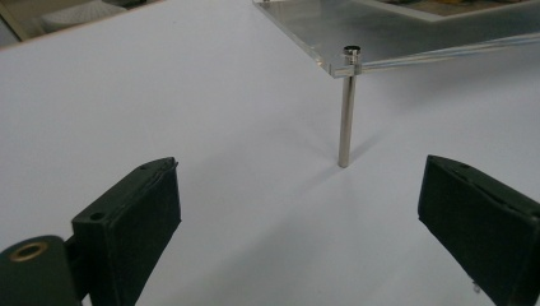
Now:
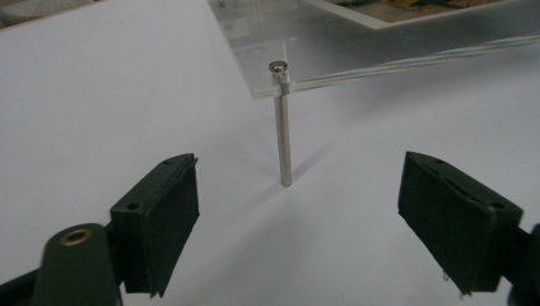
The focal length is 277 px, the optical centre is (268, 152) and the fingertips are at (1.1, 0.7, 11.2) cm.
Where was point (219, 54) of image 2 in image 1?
[269, 50]
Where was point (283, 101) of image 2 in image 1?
[353, 82]
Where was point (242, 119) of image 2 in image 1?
[296, 107]
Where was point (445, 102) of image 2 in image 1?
[493, 95]
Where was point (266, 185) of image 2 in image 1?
[323, 166]
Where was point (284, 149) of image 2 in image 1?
[346, 130]
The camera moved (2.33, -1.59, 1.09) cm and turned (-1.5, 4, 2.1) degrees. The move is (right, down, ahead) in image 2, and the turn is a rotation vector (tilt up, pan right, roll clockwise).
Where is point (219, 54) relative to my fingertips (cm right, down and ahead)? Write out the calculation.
Match in image 1: (269, 50)
Lens distortion: small
Without the rotation = (269, 50) rotated by (1.5, -4, -2.1) degrees = (246, 42)
Shift in x = 246 - 219 = 27 px
Pixels from centre = 246 - 268 = -22 px
Depth = (focal length * move right - pixels from centre * move ahead) / shift = (277 * 2.33 - (-22) * 1.09) / 27 = (645.41 - (-23.98)) / 27 = 669.39 / 27 = 24.8 cm
Right of the camera = (x - centre x) * depth / focal length = (219 - 268) * 24.8 / 277 = -4.4 cm
Down from the camera = (y - centre y) * depth / focal length = (54 - 152) * 24.8 / 277 = -8.8 cm
From the fingertips = (right, down, depth) - fingertips = (-4.4, -8.8, 24.8) - (1.1, 0.7, 11.2) = (-5.5, -9.5, 13.6) cm
Would the fingertips close on that exact spot? no
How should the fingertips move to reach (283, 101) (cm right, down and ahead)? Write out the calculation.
Match in image 1: (353, 82)
Lens distortion: small
Without the rotation = (353, 82) rotated by (1.5, -4, -2.1) degrees = (330, 73)
Shift in x = 330 - 283 = 47 px
Pixels from centre = 330 - 268 = 62 px
Depth = (focal length * move right - pixels from centre * move ahead) / shift = (277 * 2.33 - 62 * 1.09) / 47 = (645.41 - 67.58) / 47 = 577.83 / 47 = 12.3 cm
Right of the camera = (x - centre x) * depth / focal length = (283 - 268) * 12.3 / 277 = 0.7 cm
Down from the camera = (y - centre y) * depth / focal length = (101 - 152) * 12.3 / 277 = -2.3 cm
From the fingertips = (right, down, depth) - fingertips = (0.7, -2.3, 12.3) - (1.1, 0.7, 11.2) = (-0.4, -3.0, 1.1) cm
Would the fingertips close on that exact spot? no
